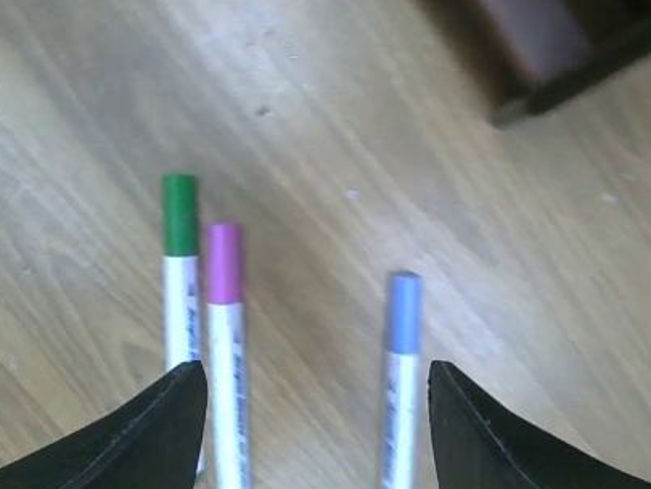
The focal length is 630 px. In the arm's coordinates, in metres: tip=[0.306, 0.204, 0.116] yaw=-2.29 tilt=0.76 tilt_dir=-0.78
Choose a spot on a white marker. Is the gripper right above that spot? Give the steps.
White marker: pixel (224, 234)
Where the gripper would land: (309, 312)
Error right in the image ≈ -0.030 m
Error up in the image ≈ 0.032 m
Image right, in the arm's axes = (cos(yaw), sin(yaw)) = (cos(-2.29), sin(-2.29)) = (-0.659, -0.752)
Image up, in the arm's axes = (-sin(yaw), cos(yaw)) = (0.752, -0.659)
Move = error right × image right + error up × image up = -0.030 × (-0.659, -0.752) + 0.032 × (0.752, -0.659) = (0.044, 0.001) m
Goal = tip + move = (0.306, 0.204) + (0.044, 0.001) = (0.350, 0.205) m
Distance to move = √(0.044² + 0.001²) = 0.044 m
Lined up (within 0.02 m)? 0.044 ≥ 0.02, so no
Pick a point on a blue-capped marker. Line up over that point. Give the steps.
Blue-capped marker: pixel (405, 285)
Where the gripper would land: (309, 312)
Error right in the image ≈ 0.038 m
Error up in the image ≈ 0.010 m
Image right, in the arm's axes = (cos(yaw), sin(yaw)) = (cos(-2.29), sin(-2.29)) = (-0.659, -0.752)
Image up, in the arm's axes = (-sin(yaw), cos(yaw)) = (0.752, -0.659)
Move = error right × image right + error up × image up = 0.038 × (-0.659, -0.752) + 0.010 × (0.752, -0.659) = (-0.018, -0.035) m
Goal = tip + move = (0.306, 0.204) + (-0.018, -0.035) = (0.288, 0.169) m
Distance to move = √((-0.018)² + (-0.035)²) = 0.039 m
Already lined up (within 0.02 m)? 0.039 ≥ 0.02, so no
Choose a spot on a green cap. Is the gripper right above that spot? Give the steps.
Green cap: pixel (180, 217)
Where the gripper would land: (309, 312)
Error right in the image ≈ -0.047 m
Error up in the image ≈ 0.039 m
Image right, in the arm's axes = (cos(yaw), sin(yaw)) = (cos(-2.29), sin(-2.29)) = (-0.659, -0.752)
Image up, in the arm's axes = (-sin(yaw), cos(yaw)) = (0.752, -0.659)
Move = error right × image right + error up × image up = -0.047 × (-0.659, -0.752) + 0.039 × (0.752, -0.659) = (0.060, 0.010) m
Goal = tip + move = (0.306, 0.204) + (0.060, 0.010) = (0.366, 0.214) m
Distance to move = √(0.060² + 0.010²) = 0.061 m
Lined up (within 0.02 m)? 0.061 ≥ 0.02, so no
